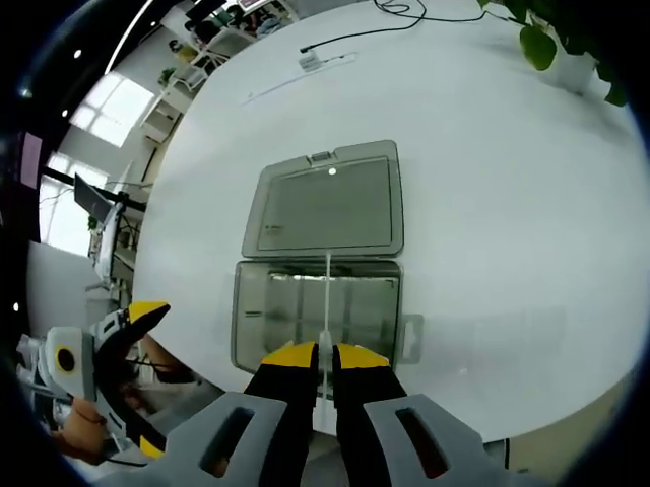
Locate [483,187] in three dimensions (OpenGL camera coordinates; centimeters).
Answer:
(15.9, 6.1, -16.7)

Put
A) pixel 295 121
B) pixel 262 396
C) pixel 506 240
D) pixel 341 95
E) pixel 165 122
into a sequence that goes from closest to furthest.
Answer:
pixel 262 396 → pixel 506 240 → pixel 341 95 → pixel 295 121 → pixel 165 122

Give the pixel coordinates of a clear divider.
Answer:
[327,294]

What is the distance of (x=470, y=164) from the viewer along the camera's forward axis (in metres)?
0.18

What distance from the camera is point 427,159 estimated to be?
0.652 ft

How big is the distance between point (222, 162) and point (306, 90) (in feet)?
0.69

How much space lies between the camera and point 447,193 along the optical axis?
0.18m

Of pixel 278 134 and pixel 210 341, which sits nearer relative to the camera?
pixel 210 341

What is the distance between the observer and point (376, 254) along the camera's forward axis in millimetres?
159

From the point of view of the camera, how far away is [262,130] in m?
0.33

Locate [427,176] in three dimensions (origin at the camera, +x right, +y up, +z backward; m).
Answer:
(0.104, 0.075, -0.196)

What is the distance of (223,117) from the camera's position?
1.407 feet

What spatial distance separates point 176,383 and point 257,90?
119.2 centimetres

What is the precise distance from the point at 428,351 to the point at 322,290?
0.12 metres

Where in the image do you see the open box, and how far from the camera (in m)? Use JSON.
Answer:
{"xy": [317, 264], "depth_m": 0.188}

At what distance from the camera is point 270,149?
0.30 metres

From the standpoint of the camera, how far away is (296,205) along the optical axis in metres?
0.22

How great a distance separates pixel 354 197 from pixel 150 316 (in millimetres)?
224

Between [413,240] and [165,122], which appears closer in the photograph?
[413,240]
